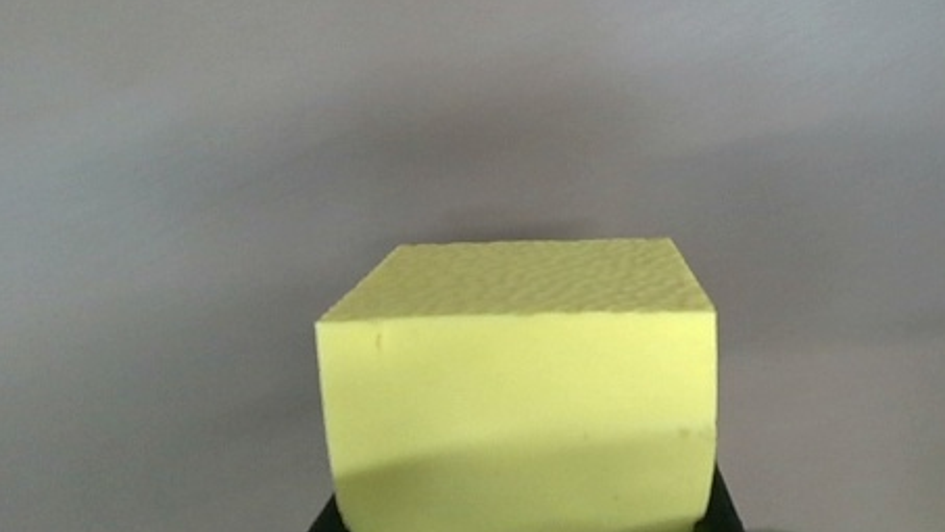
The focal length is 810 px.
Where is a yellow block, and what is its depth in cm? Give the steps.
Position in the image: (516, 387)
Edge pixels: (332, 464), (712, 464)
Apparent span = 712 - 332 = 380 px
Physical span ≈ 6.0 cm
Distance = focal length * physical span / apparent span = 810 * 6.0 / 380 = 12.8 cm
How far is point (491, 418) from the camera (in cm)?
12.6
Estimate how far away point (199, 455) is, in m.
0.270
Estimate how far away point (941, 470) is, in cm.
26.1
